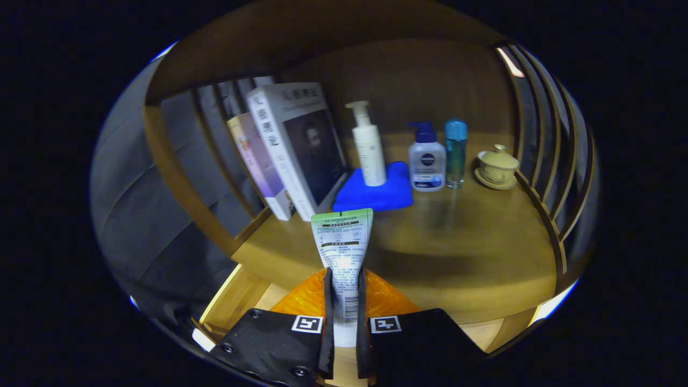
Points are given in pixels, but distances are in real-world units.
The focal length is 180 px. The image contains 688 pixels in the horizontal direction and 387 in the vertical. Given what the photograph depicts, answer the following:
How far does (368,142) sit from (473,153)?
23.9 cm

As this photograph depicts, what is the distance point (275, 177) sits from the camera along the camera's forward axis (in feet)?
0.920

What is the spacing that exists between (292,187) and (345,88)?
0.870 ft

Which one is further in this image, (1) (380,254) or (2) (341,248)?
(1) (380,254)

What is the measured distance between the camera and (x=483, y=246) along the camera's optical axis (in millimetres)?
168

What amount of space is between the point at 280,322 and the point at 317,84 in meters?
0.377

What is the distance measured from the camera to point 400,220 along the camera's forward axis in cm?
25.5

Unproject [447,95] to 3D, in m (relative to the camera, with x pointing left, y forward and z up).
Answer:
(-0.191, 0.240, 0.232)

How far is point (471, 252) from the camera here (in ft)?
0.556

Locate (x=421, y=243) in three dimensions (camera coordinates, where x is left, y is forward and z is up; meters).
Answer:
(-0.094, 0.208, -0.064)

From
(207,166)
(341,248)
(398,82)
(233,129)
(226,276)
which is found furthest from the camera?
(226,276)

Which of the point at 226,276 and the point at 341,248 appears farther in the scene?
the point at 226,276

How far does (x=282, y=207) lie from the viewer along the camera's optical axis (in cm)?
30.4

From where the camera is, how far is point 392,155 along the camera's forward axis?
0.377 meters

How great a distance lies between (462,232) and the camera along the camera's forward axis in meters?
0.200

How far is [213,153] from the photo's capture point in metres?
0.222

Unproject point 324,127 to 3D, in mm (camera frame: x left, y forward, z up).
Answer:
(44, 293, 154)

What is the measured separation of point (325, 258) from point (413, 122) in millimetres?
329

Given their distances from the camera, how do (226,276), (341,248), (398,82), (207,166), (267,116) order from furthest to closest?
1. (226,276)
2. (207,166)
3. (398,82)
4. (267,116)
5. (341,248)

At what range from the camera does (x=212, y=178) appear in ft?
1.943

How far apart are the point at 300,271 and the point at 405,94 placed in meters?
0.395

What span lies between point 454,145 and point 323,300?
0.934 ft

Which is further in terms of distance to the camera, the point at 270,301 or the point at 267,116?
the point at 270,301
